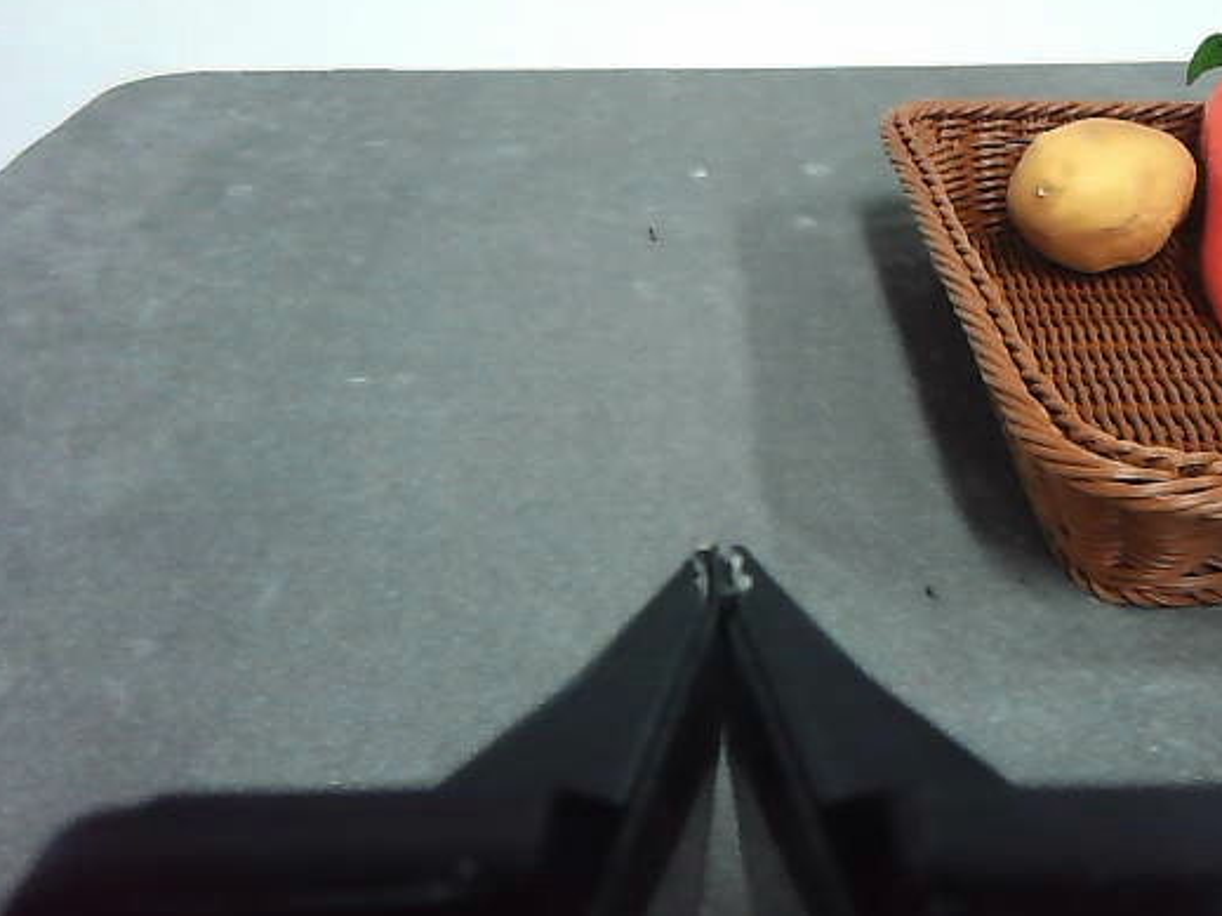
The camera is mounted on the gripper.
Q1. Depth estimate for the basket @ [1204, 469], please. Measure in cm. Digits only.
A1. 25.3

Q2. how wide the potato @ [1098, 189] is? Measure in cm. Digits only.
A2. 6.7

